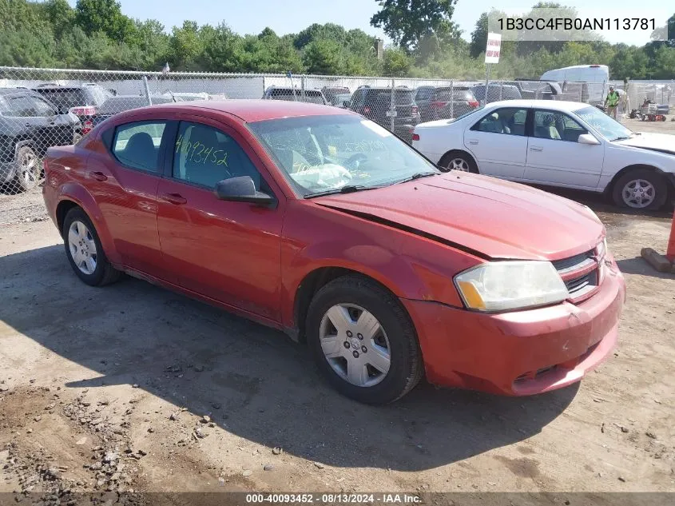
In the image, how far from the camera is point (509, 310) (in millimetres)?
2893

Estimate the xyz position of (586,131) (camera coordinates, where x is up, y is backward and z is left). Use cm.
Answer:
(188, -884, -385)

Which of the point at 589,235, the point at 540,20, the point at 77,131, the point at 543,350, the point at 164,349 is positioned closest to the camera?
the point at 543,350

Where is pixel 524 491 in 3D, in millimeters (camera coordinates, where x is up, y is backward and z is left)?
(-1129, -2715, -887)

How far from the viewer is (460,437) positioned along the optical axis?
3131mm

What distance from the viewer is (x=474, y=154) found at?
32.2ft

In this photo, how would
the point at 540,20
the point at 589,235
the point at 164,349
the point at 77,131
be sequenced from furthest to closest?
the point at 540,20, the point at 77,131, the point at 164,349, the point at 589,235

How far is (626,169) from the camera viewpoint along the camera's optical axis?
8.66m

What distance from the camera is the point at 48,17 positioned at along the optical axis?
59281mm

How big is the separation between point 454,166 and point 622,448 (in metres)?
7.60

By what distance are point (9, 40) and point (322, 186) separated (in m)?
46.9

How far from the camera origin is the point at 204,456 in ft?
9.77

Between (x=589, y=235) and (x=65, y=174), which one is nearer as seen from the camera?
(x=589, y=235)

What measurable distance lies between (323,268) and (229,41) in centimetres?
3871

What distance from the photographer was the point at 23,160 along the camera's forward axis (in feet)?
31.9

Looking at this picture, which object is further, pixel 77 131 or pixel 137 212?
pixel 77 131

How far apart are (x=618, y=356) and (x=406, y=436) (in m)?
1.85

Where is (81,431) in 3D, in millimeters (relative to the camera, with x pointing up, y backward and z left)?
(-994, -3193, 1431)

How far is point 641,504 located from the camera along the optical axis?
2631mm

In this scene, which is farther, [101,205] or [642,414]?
[101,205]

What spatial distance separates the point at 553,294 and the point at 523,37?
6934 cm

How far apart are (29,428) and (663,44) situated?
68.0 meters

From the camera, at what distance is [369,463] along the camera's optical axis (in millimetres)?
2900
